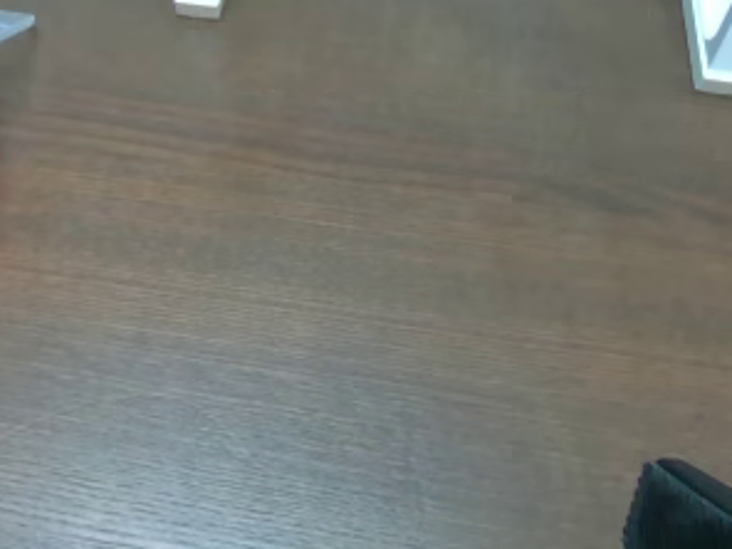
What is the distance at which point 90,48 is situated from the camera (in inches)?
16.37

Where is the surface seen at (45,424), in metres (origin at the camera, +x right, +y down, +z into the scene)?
(-0.132, 0.062, 0.324)

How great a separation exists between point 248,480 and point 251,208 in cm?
12.7

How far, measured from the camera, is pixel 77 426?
0.325 m

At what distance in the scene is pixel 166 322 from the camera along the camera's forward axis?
0.351 metres

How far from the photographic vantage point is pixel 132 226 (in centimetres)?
37.0

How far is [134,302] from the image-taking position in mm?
353

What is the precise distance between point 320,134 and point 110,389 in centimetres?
16.3

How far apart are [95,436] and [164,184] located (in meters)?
0.125

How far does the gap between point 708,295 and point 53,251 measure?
0.300 metres

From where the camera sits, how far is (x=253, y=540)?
1.033ft

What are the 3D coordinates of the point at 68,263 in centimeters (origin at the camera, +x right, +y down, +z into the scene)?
(-13.6, -0.5, 35.8)

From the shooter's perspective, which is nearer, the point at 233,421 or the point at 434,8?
the point at 233,421

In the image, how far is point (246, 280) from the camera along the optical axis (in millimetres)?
365

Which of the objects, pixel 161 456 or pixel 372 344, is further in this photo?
pixel 372 344

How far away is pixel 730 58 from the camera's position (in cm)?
43.1

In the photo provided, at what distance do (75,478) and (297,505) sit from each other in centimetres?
8.9

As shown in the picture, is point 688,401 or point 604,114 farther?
point 604,114

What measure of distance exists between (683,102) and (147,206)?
284 millimetres

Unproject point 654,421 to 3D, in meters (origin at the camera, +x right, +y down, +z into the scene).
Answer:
(0.118, 0.061, 0.358)

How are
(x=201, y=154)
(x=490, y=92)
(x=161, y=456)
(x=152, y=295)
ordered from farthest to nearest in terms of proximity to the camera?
(x=490, y=92) → (x=201, y=154) → (x=152, y=295) → (x=161, y=456)

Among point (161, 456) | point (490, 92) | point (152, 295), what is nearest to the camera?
point (161, 456)

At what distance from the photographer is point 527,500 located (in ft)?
1.103
